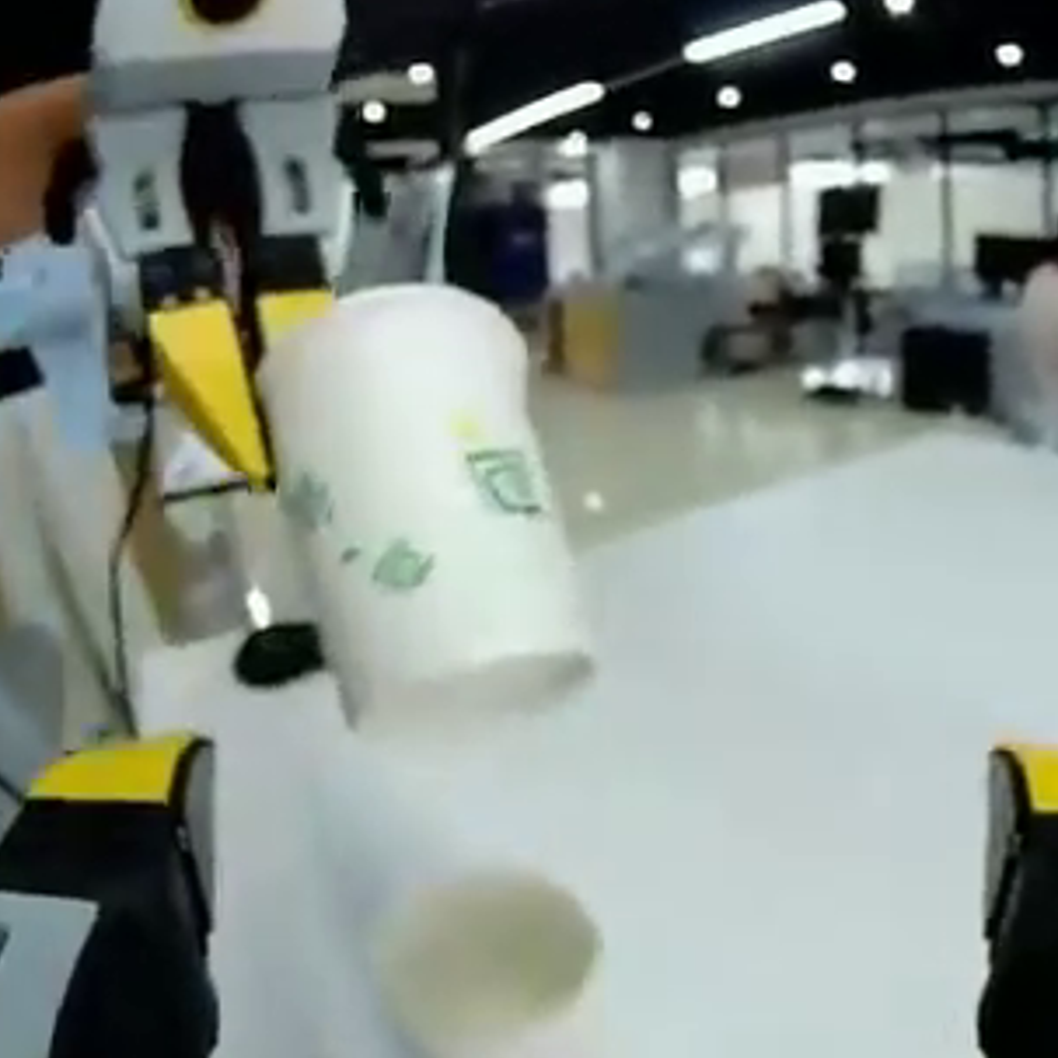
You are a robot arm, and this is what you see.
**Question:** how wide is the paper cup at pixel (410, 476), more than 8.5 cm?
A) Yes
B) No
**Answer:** B

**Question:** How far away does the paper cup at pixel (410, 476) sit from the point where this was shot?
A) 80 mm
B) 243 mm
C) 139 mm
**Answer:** C

